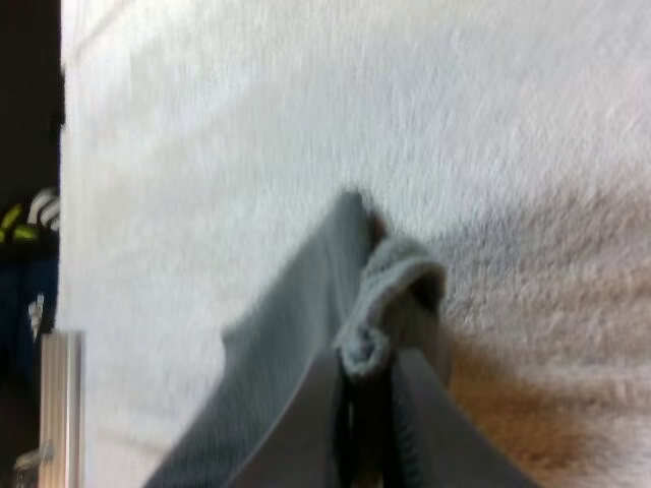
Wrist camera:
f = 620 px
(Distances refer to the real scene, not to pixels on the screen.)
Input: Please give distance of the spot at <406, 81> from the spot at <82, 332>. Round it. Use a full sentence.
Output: The distance from the spot at <406, 81> to the spot at <82, 332> is 40 cm.
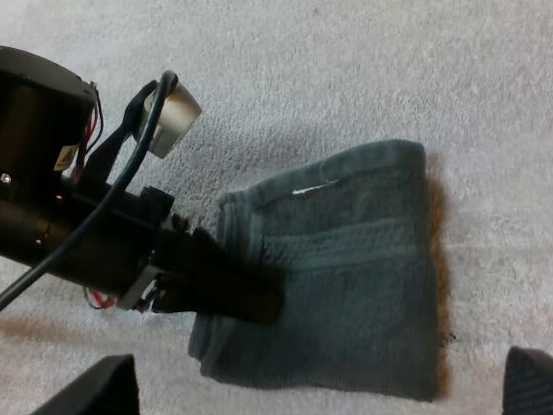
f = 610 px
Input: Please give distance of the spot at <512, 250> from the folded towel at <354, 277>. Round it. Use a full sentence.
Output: The distance from the spot at <512, 250> to the folded towel at <354, 277> is 9 cm.
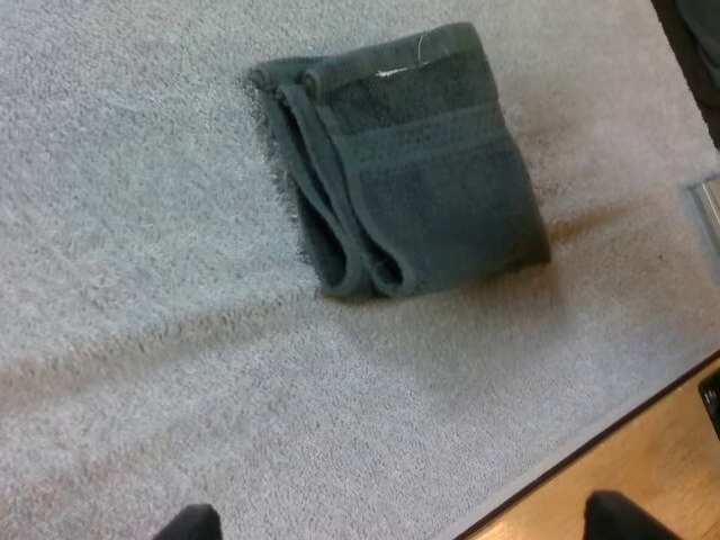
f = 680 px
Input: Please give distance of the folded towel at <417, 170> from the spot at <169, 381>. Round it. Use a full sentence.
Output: The distance from the folded towel at <417, 170> to the spot at <169, 381> is 18 cm.
